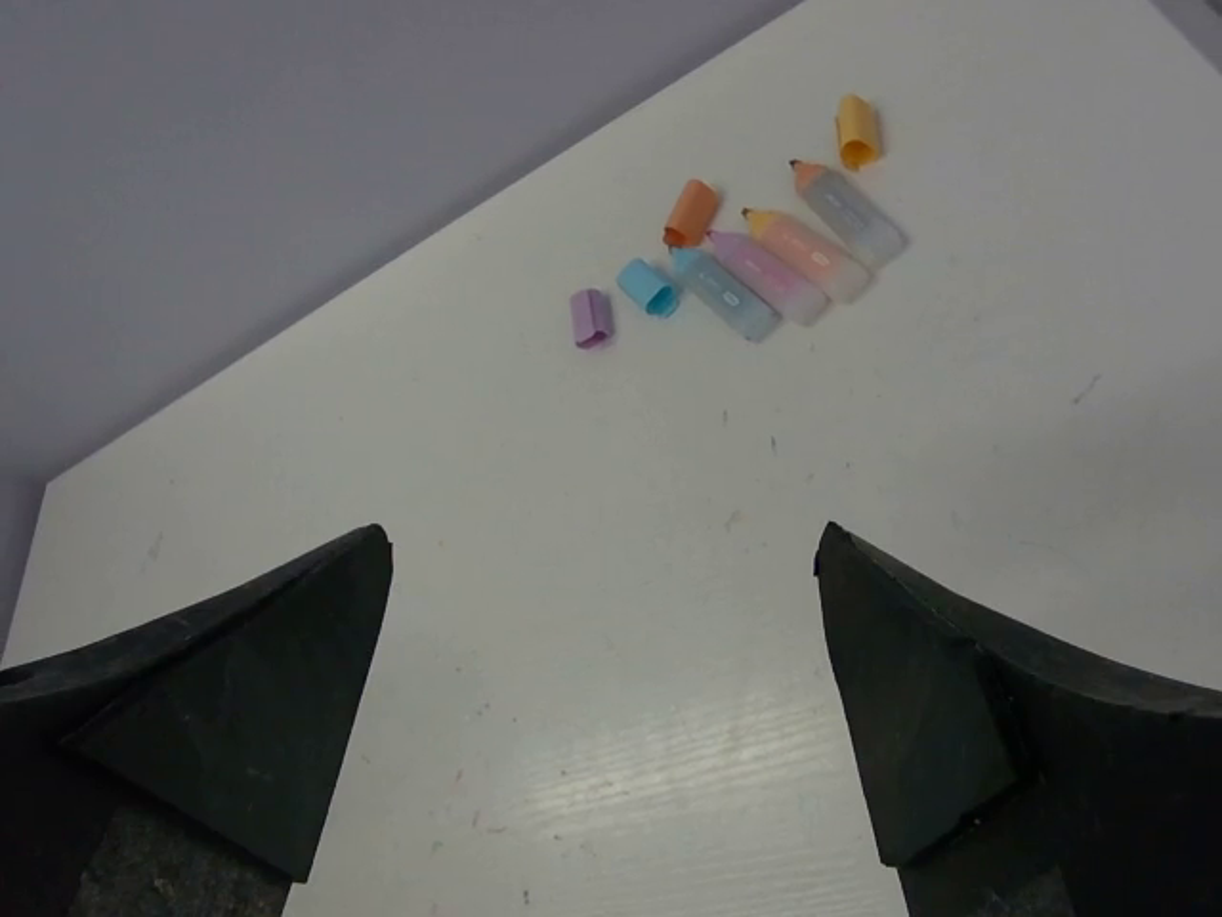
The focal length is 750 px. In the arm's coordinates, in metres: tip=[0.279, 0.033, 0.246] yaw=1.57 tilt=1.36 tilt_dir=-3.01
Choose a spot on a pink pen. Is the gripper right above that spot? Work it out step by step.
Pink pen: pixel (774, 281)
Going straight down, the gripper lands at: (894, 699)
Offset right in the picture ≈ -0.031 m
Offset up in the picture ≈ 0.234 m
Picture right, in the arm's axes = (cos(yaw), sin(yaw)) = (cos(1.57), sin(1.57)) = (0.001, 1.000)
Picture up, in the arm's axes = (-sin(yaw), cos(yaw)) = (-1.000, 0.001)
Move = offset right · picture right + offset up · picture up = -0.031 · (0.001, 1.000) + 0.234 · (-1.000, 0.001) = (-0.234, -0.031) m
Target = tip + move = (0.279, 0.033) + (-0.234, -0.031) = (0.045, 0.002) m
Length of the move = √((-0.234)² + (-0.031)²) = 0.236 m
Lined up (within 0.02 m)? 0.236 ≥ 0.02, so no
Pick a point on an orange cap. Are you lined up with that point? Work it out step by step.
Orange cap: pixel (694, 211)
Going straight down, the gripper lands at: (894, 699)
Offset right in the picture ≈ -0.078 m
Offset up in the picture ≈ 0.308 m
Picture right, in the arm's axes = (cos(yaw), sin(yaw)) = (cos(1.57), sin(1.57)) = (0.001, 1.000)
Picture up, in the arm's axes = (-sin(yaw), cos(yaw)) = (-1.000, 0.001)
Move = offset right · picture right + offset up · picture up = -0.078 · (0.001, 1.000) + 0.308 · (-1.000, 0.001) = (-0.308, -0.078) m
Target = tip + move = (0.279, 0.033) + (-0.308, -0.078) = (-0.029, -0.045) m
Length of the move = √((-0.308)² + (-0.078)²) = 0.318 m
Lined up (within 0.02 m)? 0.318 ≥ 0.02, so no
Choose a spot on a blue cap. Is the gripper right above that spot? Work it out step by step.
Blue cap: pixel (642, 281)
Going straight down, the gripper lands at: (894, 699)
Offset right in the picture ≈ -0.116 m
Offset up in the picture ≈ 0.264 m
Picture right, in the arm's axes = (cos(yaw), sin(yaw)) = (cos(1.57), sin(1.57)) = (0.001, 1.000)
Picture up, in the arm's axes = (-sin(yaw), cos(yaw)) = (-1.000, 0.001)
Move = offset right · picture right + offset up · picture up = -0.116 · (0.001, 1.000) + 0.264 · (-1.000, 0.001) = (-0.264, -0.116) m
Target = tip + move = (0.279, 0.033) + (-0.264, -0.116) = (0.015, -0.083) m
Length of the move = √((-0.264)² + (-0.116)²) = 0.288 m
Lined up (within 0.02 m)? 0.288 ≥ 0.02, so no
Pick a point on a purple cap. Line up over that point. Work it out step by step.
Purple cap: pixel (592, 306)
Going straight down, the gripper lands at: (894, 699)
Offset right in the picture ≈ -0.155 m
Offset up in the picture ≈ 0.261 m
Picture right, in the arm's axes = (cos(yaw), sin(yaw)) = (cos(1.57), sin(1.57)) = (0.001, 1.000)
Picture up, in the arm's axes = (-sin(yaw), cos(yaw)) = (-1.000, 0.001)
Move = offset right · picture right + offset up · picture up = -0.155 · (0.001, 1.000) + 0.261 · (-1.000, 0.001) = (-0.261, -0.155) m
Target = tip + move = (0.279, 0.033) + (-0.261, -0.155) = (0.018, -0.122) m
Length of the move = √((-0.261)² + (-0.155)²) = 0.304 m
Already lined up (within 0.02 m)? 0.304 ≥ 0.02, so no
